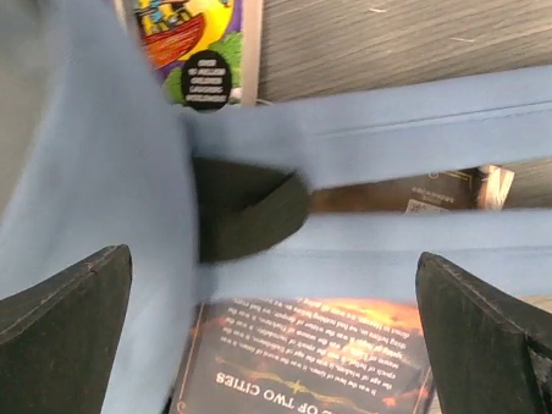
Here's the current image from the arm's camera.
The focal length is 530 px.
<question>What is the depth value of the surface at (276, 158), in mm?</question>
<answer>258 mm</answer>
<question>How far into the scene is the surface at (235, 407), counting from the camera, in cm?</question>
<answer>31.8 cm</answer>
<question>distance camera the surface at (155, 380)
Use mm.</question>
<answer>236 mm</answer>
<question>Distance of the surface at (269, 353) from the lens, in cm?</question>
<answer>30.7 cm</answer>
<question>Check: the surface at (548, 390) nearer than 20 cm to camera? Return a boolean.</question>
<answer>True</answer>
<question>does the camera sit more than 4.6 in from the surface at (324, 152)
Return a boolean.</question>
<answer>True</answer>
